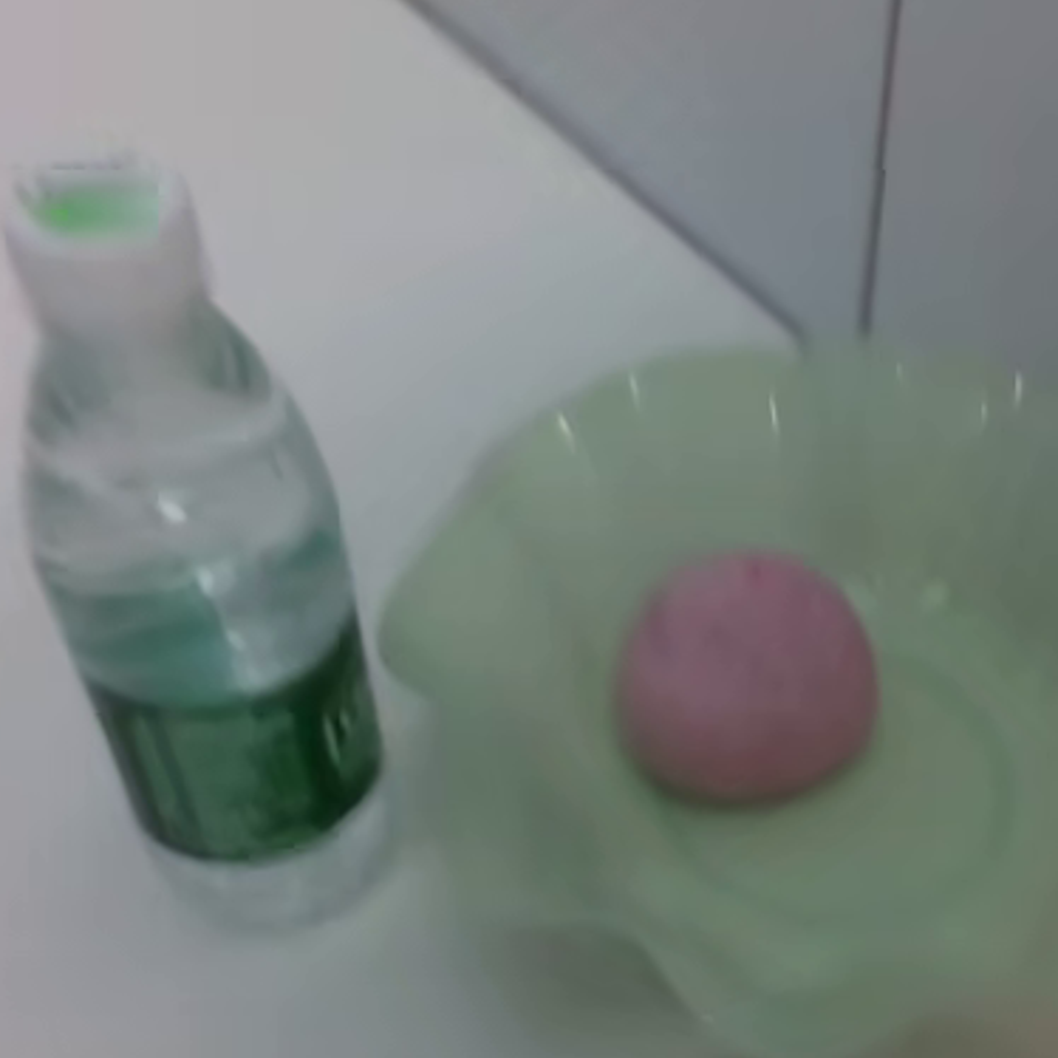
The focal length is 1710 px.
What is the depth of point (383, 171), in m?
0.624
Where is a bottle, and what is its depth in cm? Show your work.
Location: (176, 485)
Opposite edges: (38, 572), (338, 512)
Apparent size = √((338 - 38)² + (572 - 512)²) = 306 px
Actual size ≈ 5.8 cm
Depth = focal length × actual size / apparent size = 1710 × 5.8 / 306 = 32.4 cm
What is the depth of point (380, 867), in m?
0.417
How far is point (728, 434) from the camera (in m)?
0.466
